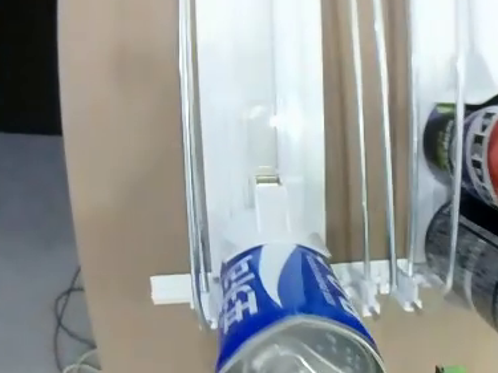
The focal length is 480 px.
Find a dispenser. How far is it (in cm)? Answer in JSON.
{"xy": [287, 73], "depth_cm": 24.1}
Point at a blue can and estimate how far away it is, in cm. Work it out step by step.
Position in the image: (278, 313)
Edge pixels: (218, 349), (377, 349)
Span in pixels = 377 - 218 = 159 px
Physical span ≈ 4.7 cm
Distance = focal length * physical span / span in pixels = 480 * 4.7 / 159 = 14.2 cm
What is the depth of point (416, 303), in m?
0.281
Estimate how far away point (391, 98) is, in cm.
25.2
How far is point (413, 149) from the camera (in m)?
0.258
